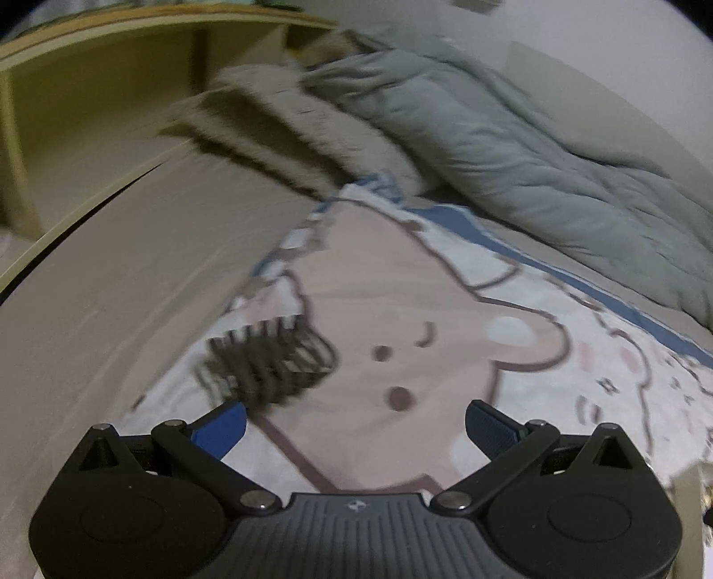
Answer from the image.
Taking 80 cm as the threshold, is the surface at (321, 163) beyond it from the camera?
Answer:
Nope
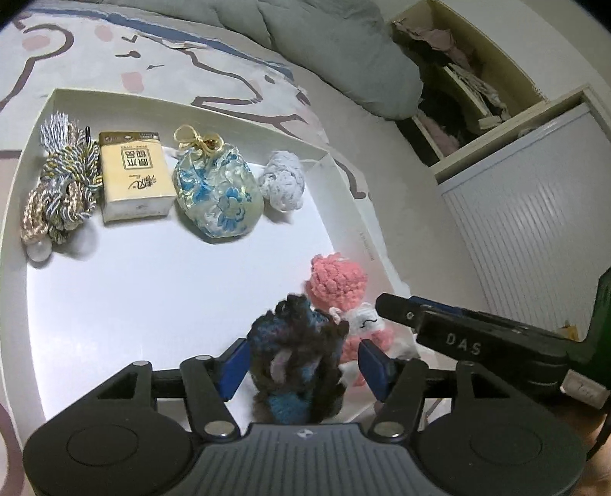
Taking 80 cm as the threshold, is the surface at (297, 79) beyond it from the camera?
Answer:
Nope
